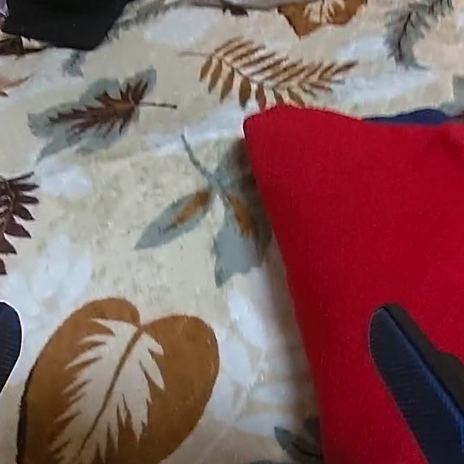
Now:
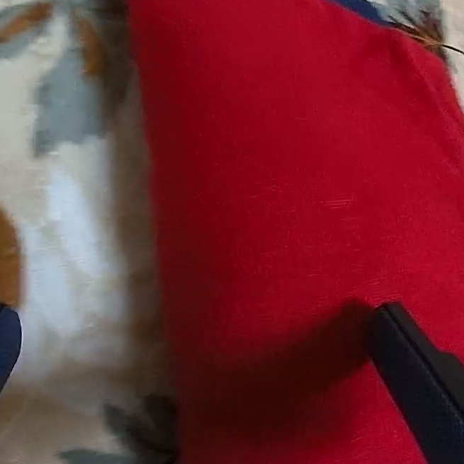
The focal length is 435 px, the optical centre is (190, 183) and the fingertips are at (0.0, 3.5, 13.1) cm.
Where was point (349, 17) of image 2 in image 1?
[407, 132]
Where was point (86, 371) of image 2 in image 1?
[262, 408]
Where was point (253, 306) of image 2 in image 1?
[361, 349]
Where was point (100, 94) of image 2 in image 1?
[254, 241]
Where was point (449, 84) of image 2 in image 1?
out of view
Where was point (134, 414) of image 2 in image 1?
[297, 432]
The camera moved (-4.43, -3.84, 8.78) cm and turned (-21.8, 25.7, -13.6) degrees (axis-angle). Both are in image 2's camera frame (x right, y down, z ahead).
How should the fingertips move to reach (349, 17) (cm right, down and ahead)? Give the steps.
Match in image 1: (407, 132)
Lens distortion: too large to triangulate
Estimated depth ~ 21.4 cm
Right of the camera ~ 8.7 cm
Down from the camera ~ -9.1 cm
From the fingertips = (right, down, depth) - fingertips = (8.7, -9.1, 21.4) - (0.0, 3.5, 13.1) = (8.7, -12.6, 8.3) cm
Between the fingers? no
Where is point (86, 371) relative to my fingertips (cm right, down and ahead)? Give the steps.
Match in image 1: (262, 408)
Lens distortion: too large to triangulate
Estimated depth ~ 14.4 cm
Right of the camera ~ -3.8 cm
Down from the camera ~ 6.8 cm
From the fingertips = (right, down, depth) - fingertips = (-3.8, 6.8, 14.4) - (0.0, 3.5, 13.1) = (-3.8, 3.3, 1.3) cm
Between the fingers? no
